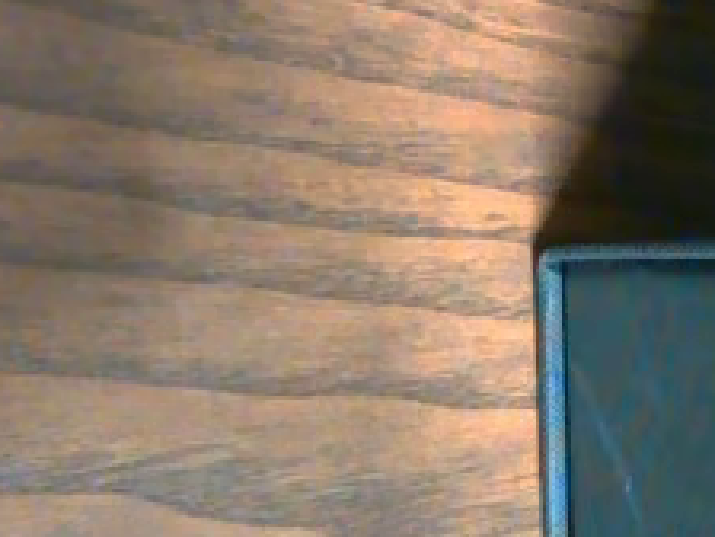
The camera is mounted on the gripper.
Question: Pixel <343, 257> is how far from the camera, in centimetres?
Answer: Approximately 15.4 cm.

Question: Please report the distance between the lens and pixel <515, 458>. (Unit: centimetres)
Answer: Approximately 17.3 cm.

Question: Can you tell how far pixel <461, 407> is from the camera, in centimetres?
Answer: Approximately 16.7 cm.

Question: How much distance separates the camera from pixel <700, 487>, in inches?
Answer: Approximately 6.0 in.

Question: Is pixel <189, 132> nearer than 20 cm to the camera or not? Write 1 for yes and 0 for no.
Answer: 1

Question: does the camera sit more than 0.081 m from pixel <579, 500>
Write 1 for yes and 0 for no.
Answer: 1

